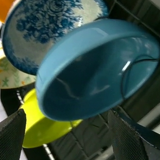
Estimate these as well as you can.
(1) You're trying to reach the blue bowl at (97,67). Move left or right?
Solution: right
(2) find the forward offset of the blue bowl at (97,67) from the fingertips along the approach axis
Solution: 72 mm
